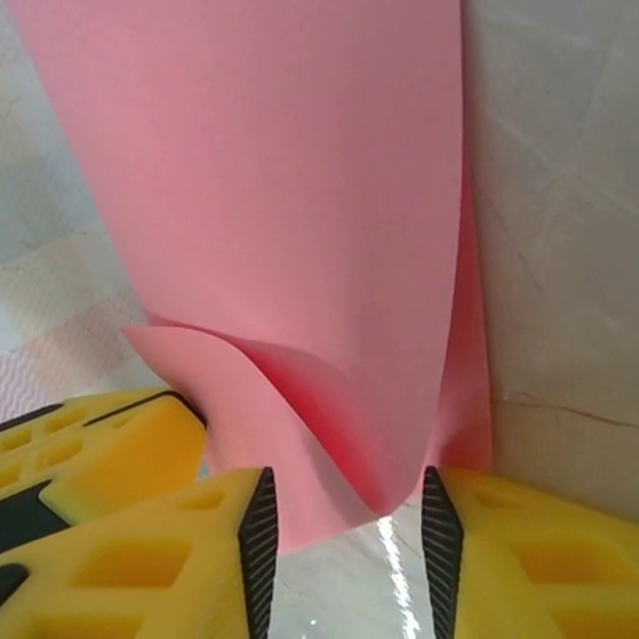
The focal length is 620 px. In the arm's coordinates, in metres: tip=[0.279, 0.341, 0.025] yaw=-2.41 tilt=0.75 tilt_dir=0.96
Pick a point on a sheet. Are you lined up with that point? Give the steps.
Sheet: pixel (285, 124)
Spot straight below the gripper: (399, 447)
Error right in the picture ≈ -0.021 m
Error up in the picture ≈ 0.050 m
Picture right, in the arm's axes = (cos(yaw), sin(yaw)) = (cos(-2.41), sin(-2.41)) = (-0.744, -0.668)
Picture up, in the arm's axes = (-sin(yaw), cos(yaw)) = (0.668, -0.744)
Move = error right * picture right + error up * picture up = -0.021 * (-0.744, -0.668) + 0.050 * (0.668, -0.744) = (0.049, -0.023) m
Goal = tip + move = (0.279, 0.341) + (0.049, -0.023) = (0.328, 0.318) m
Distance to move = sqrt(0.049^2 + (-0.023)^2) = 0.054 m
Lined up (within 0.02 m)? 0.054 >= 0.02, so no
